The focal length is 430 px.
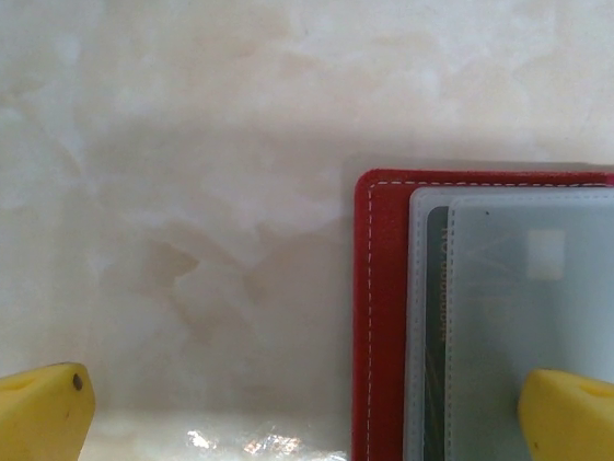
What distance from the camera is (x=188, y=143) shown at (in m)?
0.10

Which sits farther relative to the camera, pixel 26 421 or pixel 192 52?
pixel 192 52

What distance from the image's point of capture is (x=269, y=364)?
10.5 centimetres

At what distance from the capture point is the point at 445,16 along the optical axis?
0.330 ft

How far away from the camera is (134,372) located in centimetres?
10.5

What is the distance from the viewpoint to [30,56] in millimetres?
101

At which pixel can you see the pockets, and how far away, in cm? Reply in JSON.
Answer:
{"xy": [485, 315], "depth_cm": 9.6}

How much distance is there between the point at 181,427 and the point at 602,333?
101mm

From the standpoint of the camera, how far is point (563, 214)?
9.5 cm

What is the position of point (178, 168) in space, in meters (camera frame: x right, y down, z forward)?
(-0.031, -0.015, 0.103)

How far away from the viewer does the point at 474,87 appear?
0.333 feet

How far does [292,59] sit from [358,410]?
0.280ft

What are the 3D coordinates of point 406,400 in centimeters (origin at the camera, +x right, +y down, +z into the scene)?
(2.3, 4.0, 10.1)

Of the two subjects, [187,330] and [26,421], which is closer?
[26,421]

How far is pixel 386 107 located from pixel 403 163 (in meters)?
0.01

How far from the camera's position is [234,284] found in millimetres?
104

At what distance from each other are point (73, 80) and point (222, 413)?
0.09 metres
